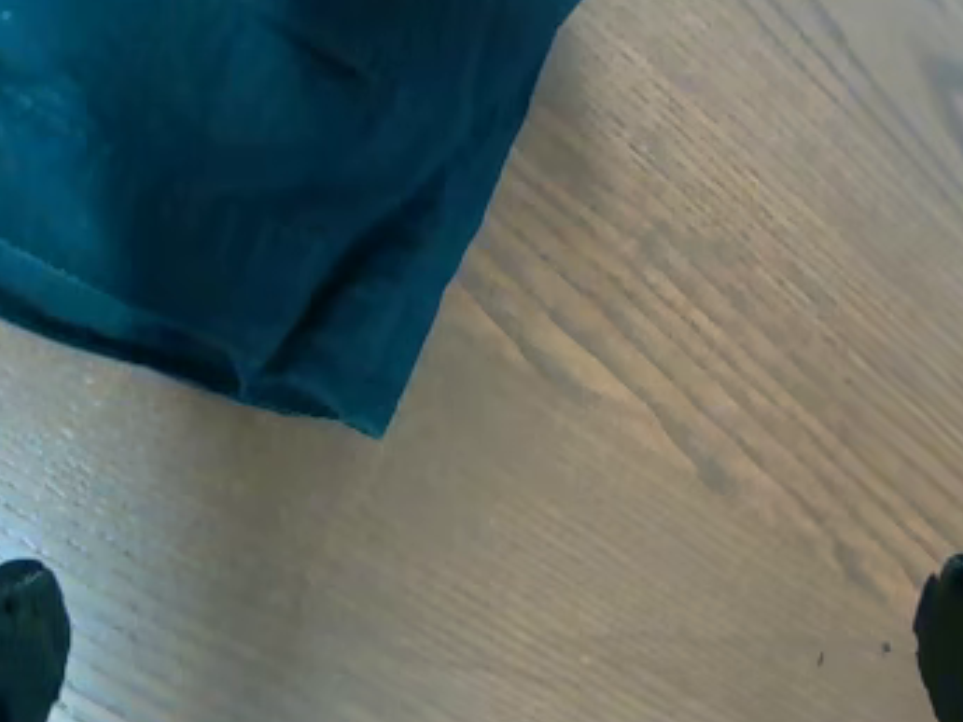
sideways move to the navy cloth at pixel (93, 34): Left by 11 centimetres
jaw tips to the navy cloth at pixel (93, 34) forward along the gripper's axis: 18 centimetres
